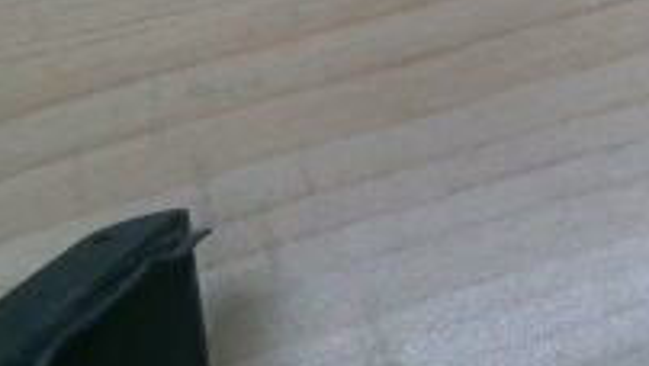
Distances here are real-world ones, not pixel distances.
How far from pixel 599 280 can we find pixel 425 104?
0.134 feet

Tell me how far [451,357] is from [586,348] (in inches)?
0.76

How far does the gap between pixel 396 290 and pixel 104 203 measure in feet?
0.161

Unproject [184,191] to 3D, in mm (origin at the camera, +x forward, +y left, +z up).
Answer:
(117, 21, -1)

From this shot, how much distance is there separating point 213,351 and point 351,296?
0.069 ft

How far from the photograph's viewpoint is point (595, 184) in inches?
4.10

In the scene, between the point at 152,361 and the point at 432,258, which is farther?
the point at 432,258

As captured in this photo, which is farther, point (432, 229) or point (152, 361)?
point (432, 229)

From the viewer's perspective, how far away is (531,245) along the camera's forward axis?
102 millimetres

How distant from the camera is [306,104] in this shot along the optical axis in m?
0.120

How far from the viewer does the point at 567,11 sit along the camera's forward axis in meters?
0.120

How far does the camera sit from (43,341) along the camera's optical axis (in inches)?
2.61

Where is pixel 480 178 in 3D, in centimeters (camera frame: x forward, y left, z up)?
(10.8, -2.5, 0.1)

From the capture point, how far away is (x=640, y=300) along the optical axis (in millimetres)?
95

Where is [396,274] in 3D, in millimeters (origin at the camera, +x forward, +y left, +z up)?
(104, -11, -14)

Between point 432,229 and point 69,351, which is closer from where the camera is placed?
point 69,351

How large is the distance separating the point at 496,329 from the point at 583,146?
34mm

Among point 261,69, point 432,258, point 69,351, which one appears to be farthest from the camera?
point 261,69

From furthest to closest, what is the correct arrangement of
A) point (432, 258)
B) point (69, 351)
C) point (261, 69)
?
1. point (261, 69)
2. point (432, 258)
3. point (69, 351)

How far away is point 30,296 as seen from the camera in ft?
0.238

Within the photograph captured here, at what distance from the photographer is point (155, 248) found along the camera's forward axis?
8.3 centimetres

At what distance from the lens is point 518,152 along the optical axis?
0.358 ft

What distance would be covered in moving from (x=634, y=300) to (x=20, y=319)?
3.01 inches
